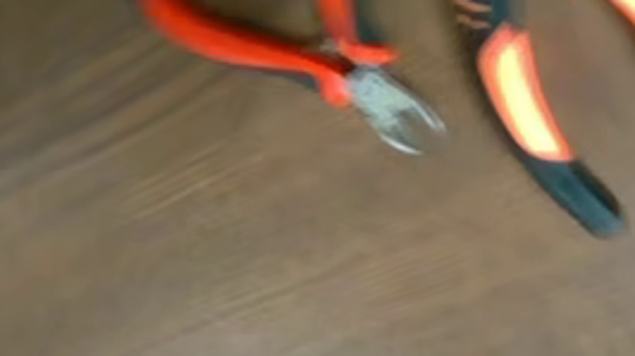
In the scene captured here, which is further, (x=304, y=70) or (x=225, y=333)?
(x=225, y=333)

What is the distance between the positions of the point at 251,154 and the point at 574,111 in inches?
4.06

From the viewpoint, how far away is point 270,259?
0.267m

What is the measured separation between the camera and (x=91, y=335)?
0.302 meters

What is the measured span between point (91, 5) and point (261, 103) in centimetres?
6.9

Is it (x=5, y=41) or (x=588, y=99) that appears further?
(x=5, y=41)

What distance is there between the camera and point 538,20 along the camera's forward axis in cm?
21.8

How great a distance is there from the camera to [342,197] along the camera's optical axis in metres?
0.253

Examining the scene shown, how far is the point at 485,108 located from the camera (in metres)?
0.230

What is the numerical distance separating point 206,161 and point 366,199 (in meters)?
0.057

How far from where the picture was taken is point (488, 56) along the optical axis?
209mm

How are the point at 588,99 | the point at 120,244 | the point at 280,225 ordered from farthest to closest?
1. the point at 120,244
2. the point at 280,225
3. the point at 588,99

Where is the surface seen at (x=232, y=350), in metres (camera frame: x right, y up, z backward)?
(-0.030, -0.061, -0.283)

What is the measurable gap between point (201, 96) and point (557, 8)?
0.117 meters

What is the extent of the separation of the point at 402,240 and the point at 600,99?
0.075 m

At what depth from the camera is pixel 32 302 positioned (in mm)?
307

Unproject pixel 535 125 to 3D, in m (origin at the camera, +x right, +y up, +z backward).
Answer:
(0.060, 0.014, -0.210)

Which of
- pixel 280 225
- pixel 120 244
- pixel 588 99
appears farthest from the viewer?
pixel 120 244

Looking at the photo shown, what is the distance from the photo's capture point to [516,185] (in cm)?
23.3

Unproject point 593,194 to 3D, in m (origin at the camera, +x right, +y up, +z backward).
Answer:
(0.076, -0.004, -0.212)

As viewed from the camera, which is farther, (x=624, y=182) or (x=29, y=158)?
(x=29, y=158)

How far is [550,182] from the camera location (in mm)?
215
